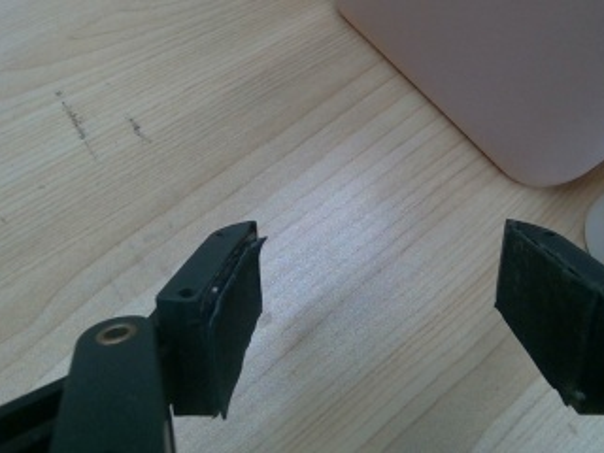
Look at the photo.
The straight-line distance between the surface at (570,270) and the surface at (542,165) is ninety-five millimetres.
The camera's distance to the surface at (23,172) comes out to one hundred eighty-two millimetres.
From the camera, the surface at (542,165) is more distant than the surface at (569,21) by forty-two millimetres.
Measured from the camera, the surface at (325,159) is one hundred seventy-five millimetres away.
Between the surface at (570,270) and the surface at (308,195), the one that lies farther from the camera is the surface at (308,195).
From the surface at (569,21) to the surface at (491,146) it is sixty-one millimetres.
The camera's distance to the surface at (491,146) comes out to one hundred sixty-three millimetres.
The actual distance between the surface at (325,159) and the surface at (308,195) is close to eighteen millimetres.
